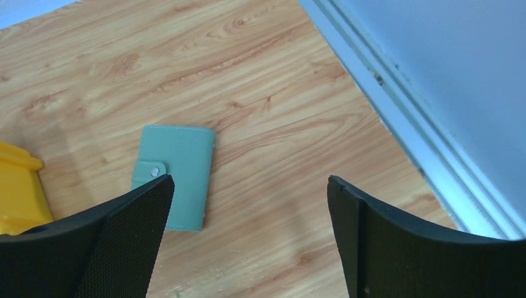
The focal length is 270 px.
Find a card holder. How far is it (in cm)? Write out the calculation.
Location: (176, 150)
Edge pixels: (133, 171), (208, 181)
Apparent size = sqrt((208 - 133)^2 + (181 - 171)^2) = 76 px
Real size: about 7.5 cm
Distance from the camera = focal length * real size / apparent size = 270 * 7.5 / 76 = 26.6 cm
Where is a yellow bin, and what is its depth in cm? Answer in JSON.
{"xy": [24, 209], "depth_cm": 24.9}
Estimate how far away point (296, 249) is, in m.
0.256
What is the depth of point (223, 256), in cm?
25.7
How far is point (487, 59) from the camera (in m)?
0.254
